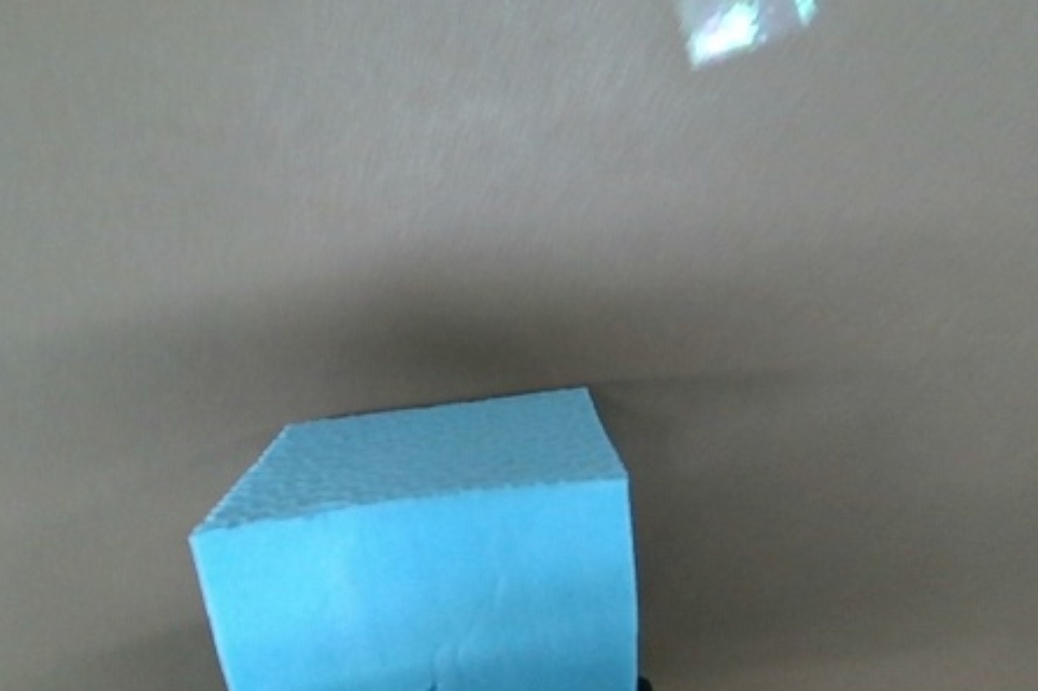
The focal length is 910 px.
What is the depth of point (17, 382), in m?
0.186
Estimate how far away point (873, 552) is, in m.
0.194
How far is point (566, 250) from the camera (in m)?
0.181
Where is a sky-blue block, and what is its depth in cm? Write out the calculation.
Location: (415, 568)
Edge pixels: (225, 678), (636, 623)
Span in pixels = sqrt((636 - 225)**2 + (678 - 623)**2) = 415 px
Real span ~ 5.8 cm
Depth = focal length * real span / span in pixels = 910 * 5.8 / 415 = 12.7 cm
